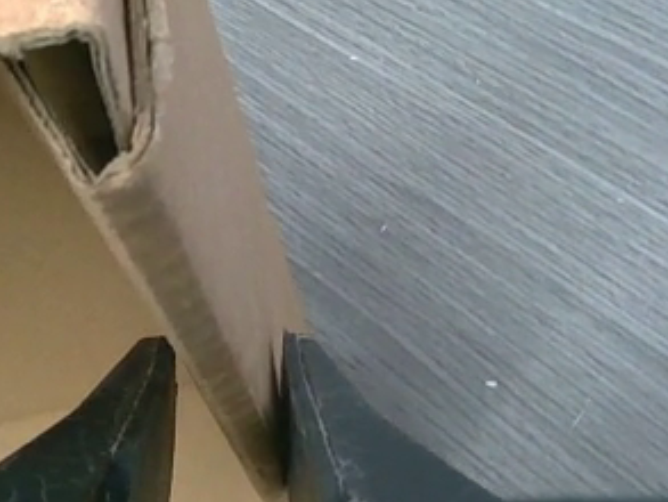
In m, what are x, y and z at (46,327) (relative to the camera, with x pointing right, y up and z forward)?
(-0.064, -0.017, 0.195)

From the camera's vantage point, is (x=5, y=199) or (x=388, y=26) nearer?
(x=5, y=199)

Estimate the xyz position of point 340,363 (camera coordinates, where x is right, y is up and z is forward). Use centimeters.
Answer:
(0.1, -3.1, 24.6)

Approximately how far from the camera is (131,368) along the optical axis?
0.405 ft

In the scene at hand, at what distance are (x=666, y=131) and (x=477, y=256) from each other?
0.216 ft

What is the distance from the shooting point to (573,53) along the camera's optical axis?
278 millimetres

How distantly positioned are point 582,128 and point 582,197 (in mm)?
22

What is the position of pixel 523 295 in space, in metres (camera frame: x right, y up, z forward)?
(0.050, -0.012, 0.249)

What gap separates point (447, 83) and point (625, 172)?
5.8 centimetres

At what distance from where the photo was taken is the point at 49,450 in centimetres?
9.2

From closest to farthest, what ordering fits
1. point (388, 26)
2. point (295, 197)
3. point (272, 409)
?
point (272, 409) < point (295, 197) < point (388, 26)

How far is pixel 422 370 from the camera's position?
9.56 inches

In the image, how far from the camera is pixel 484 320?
24.7 centimetres

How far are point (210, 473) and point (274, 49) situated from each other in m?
0.137

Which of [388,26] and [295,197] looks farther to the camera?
[388,26]

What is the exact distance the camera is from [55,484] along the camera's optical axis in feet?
0.272

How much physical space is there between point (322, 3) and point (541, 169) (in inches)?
3.58

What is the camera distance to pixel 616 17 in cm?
28.2

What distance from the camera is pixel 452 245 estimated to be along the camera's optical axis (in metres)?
0.257

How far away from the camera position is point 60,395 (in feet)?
0.732

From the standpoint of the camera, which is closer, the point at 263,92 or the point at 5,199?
the point at 5,199

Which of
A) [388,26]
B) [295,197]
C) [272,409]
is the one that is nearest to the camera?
[272,409]

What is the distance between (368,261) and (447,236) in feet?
0.077
